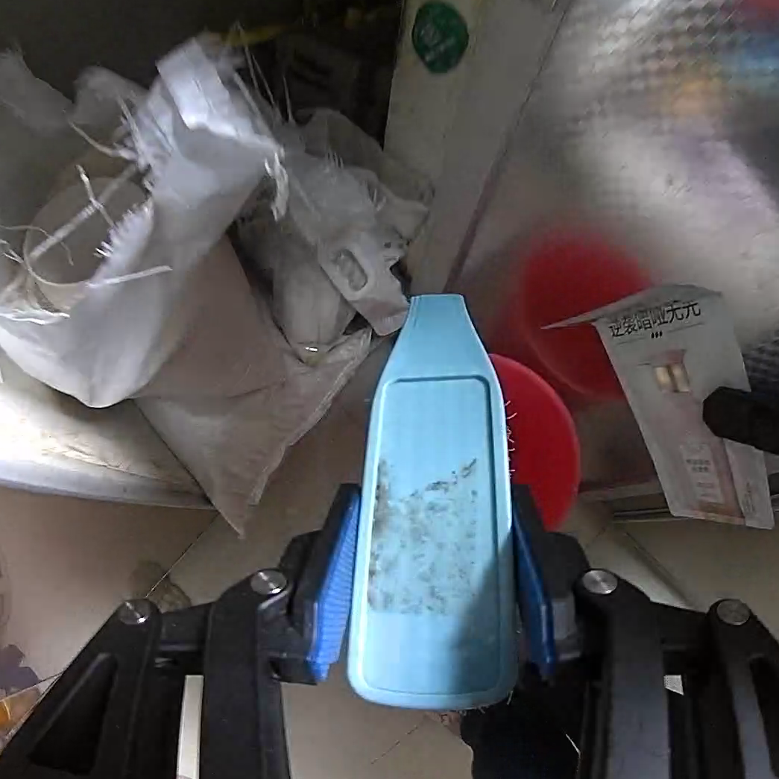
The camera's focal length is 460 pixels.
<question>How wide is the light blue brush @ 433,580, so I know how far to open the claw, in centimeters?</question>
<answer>approx. 3.2 cm</answer>
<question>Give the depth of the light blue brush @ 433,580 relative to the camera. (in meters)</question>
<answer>approx. 0.088 m</answer>
